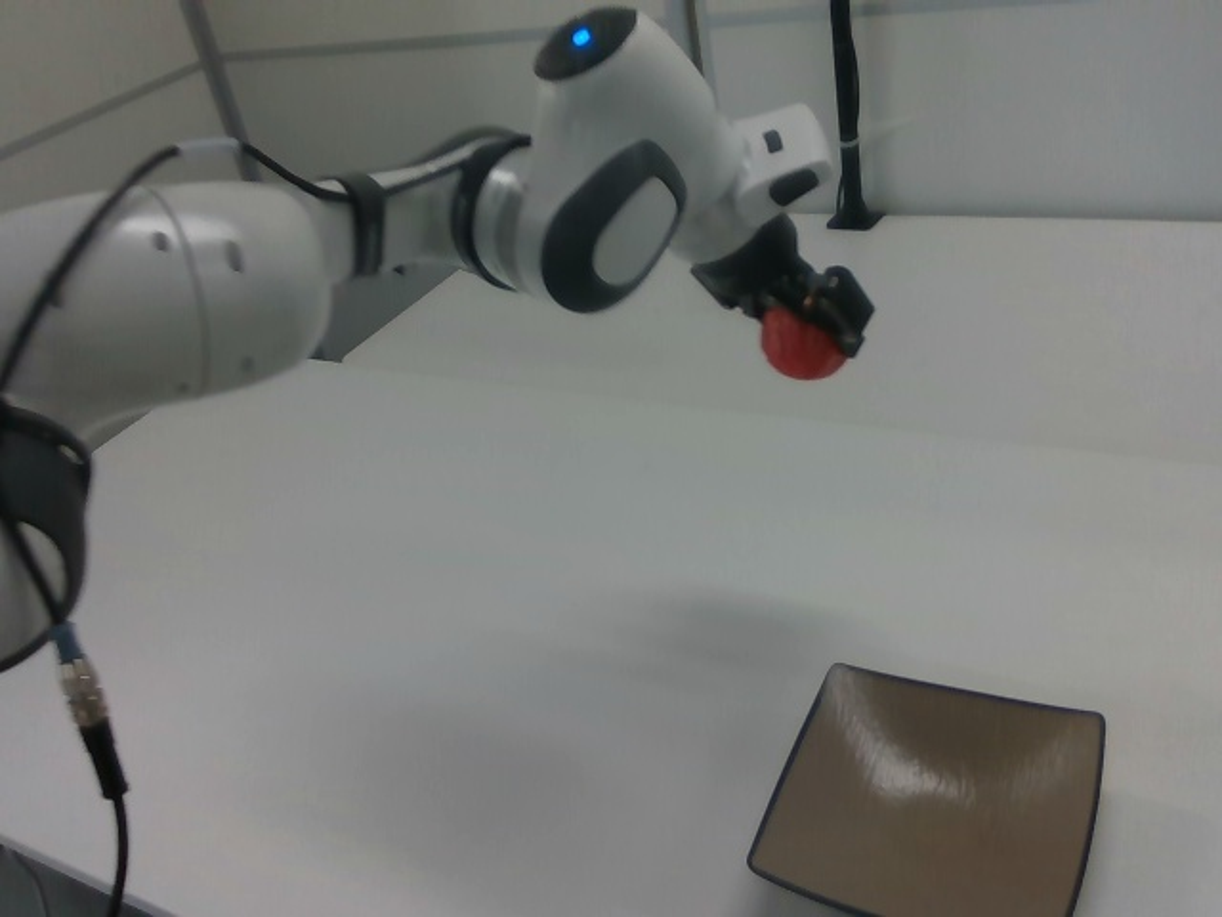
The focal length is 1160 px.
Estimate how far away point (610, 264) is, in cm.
70.5
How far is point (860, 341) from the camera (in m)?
0.909
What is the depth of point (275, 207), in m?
0.579
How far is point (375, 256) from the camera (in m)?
0.734
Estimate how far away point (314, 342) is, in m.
0.603
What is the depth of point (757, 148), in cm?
77.8
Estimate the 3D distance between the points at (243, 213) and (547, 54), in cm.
23.3
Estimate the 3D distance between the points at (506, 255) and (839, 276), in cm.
25.4
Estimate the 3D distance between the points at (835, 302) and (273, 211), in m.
0.419
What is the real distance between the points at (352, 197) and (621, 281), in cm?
17.2
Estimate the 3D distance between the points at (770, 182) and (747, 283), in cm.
8.8
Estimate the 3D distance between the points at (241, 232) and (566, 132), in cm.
21.8
